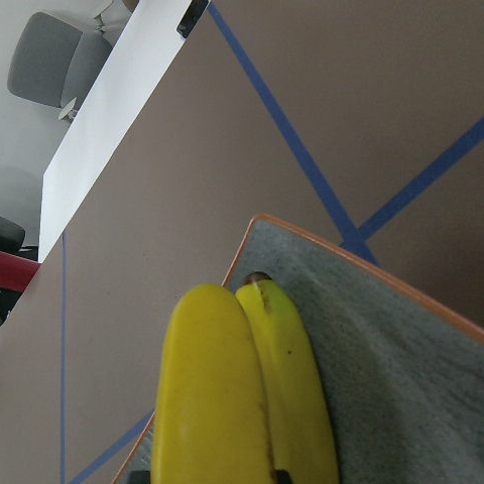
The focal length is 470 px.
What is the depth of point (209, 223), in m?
0.413
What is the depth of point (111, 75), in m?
1.198
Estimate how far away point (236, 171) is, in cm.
40.2
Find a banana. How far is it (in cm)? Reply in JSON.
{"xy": [212, 436], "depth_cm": 13.2}
